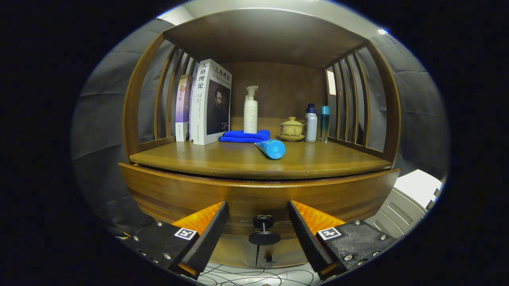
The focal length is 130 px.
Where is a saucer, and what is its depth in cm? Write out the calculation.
Pixel: (291, 139)
Endpoints: (279, 137), (302, 138)
Apparent span = √((302 - 279)² + (138 - 137)²) = 23 px
Physical span ≈ 6.9 cm
Depth = focal length · physical span / apparent span = 130 · 6.9 / 23 = 39.0 cm
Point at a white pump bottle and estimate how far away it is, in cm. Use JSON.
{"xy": [250, 111], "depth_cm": 37.7}
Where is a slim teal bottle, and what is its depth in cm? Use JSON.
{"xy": [324, 123], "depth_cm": 39.2}
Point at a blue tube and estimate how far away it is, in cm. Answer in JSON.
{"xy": [271, 148], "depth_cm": 20.9}
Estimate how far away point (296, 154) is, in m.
0.25
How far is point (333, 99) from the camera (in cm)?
40.9
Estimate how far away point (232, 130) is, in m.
0.49
